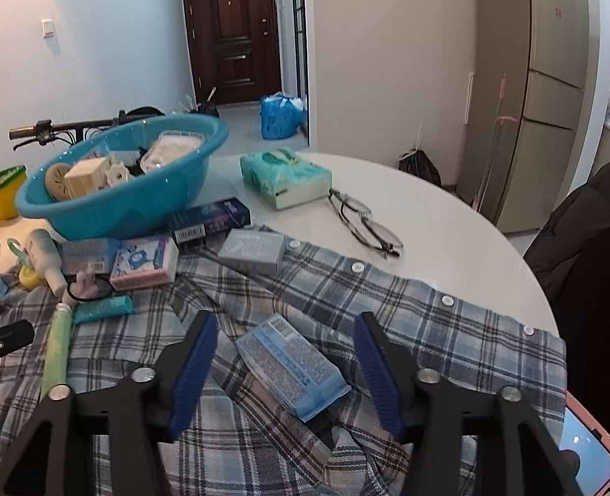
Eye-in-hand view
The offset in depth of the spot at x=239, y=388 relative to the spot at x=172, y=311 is -5 cm.
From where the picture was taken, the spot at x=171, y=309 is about 26 cm away.
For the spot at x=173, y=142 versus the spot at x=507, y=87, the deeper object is the spot at x=507, y=87.
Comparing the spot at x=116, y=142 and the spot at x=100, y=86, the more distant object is the spot at x=100, y=86.
